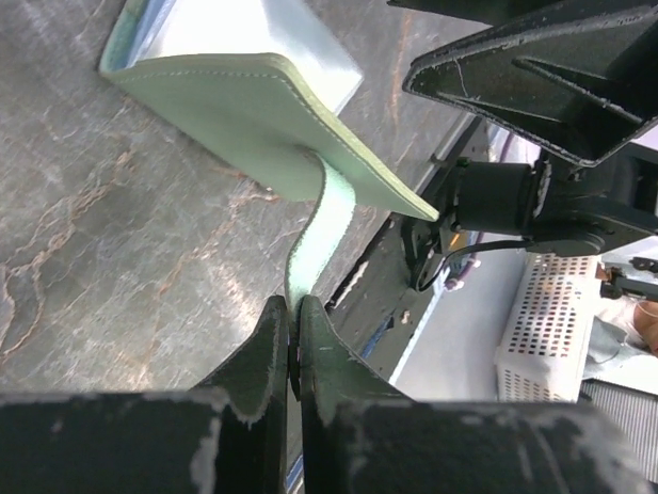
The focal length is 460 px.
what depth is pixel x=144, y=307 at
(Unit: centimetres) 17.0 centimetres
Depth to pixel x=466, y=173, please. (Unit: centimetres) 40.7 centimetres
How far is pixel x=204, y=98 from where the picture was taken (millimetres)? 129 millimetres
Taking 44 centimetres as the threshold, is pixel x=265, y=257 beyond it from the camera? No
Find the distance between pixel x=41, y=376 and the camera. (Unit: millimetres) 141 millimetres
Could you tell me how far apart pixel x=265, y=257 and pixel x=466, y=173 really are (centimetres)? 24.5 centimetres
